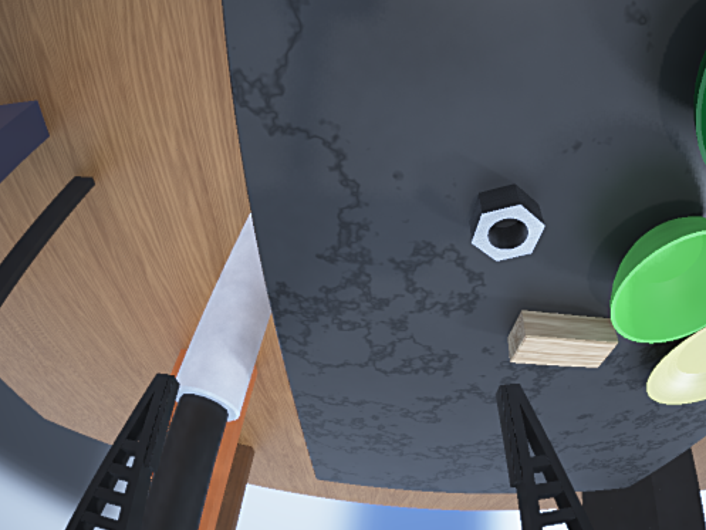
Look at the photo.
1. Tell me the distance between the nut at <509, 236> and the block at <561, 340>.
10 cm.
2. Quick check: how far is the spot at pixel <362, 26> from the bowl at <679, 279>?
28 cm.
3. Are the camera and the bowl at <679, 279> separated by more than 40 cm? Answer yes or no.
No.
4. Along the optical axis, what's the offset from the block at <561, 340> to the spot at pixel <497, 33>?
-12 cm.
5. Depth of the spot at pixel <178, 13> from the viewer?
90 cm.
